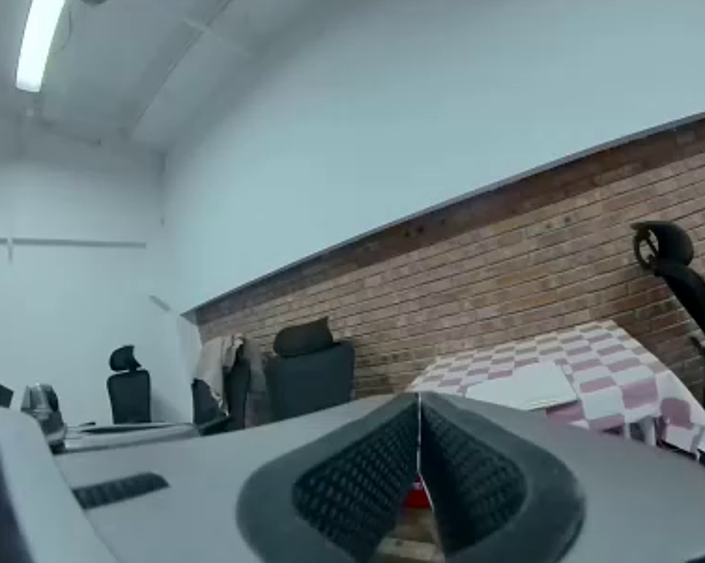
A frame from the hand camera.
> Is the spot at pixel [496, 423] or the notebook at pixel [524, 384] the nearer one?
the spot at pixel [496, 423]
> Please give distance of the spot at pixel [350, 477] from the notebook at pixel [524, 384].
785 mm
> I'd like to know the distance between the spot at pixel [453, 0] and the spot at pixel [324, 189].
1218 mm
